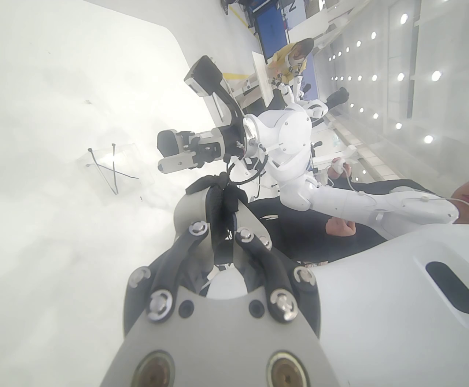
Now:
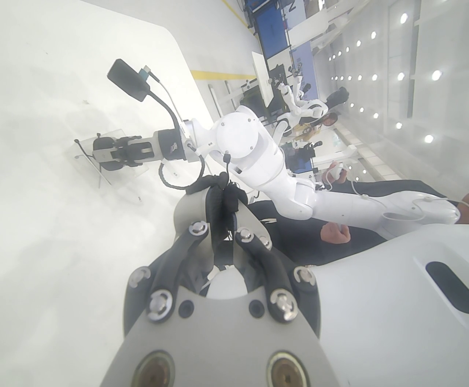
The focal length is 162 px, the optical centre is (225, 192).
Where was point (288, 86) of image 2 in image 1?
[288, 86]
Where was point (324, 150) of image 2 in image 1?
[323, 150]
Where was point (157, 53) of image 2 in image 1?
[158, 53]
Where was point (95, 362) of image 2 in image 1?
[97, 361]
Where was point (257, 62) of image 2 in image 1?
[257, 62]
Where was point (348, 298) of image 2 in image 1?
[348, 298]
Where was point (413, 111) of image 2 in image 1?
[412, 112]
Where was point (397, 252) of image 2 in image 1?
[397, 253]
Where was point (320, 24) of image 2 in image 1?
[320, 24]
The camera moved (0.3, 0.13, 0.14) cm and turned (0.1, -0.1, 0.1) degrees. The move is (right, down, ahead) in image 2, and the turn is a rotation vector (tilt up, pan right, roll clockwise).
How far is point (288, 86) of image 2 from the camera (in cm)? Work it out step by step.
Same point in image 1: (288, 86)
Lens distortion: small
Without the rotation = (288, 86) rotated by (-0.1, 0.1, -0.1) degrees = (288, 86)
Shift in x = 288 - 288 = 0 px, too small to triangulate
Estimated depth ≈ 206.3 cm
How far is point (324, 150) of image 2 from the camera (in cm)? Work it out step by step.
Same point in image 1: (323, 150)
Lens distortion: small
Without the rotation = (323, 150) rotated by (-0.1, 0.1, -0.1) degrees = (323, 150)
Shift in x = 323 - 324 = -1 px, too small to triangulate
Estimated depth ≈ 577.3 cm
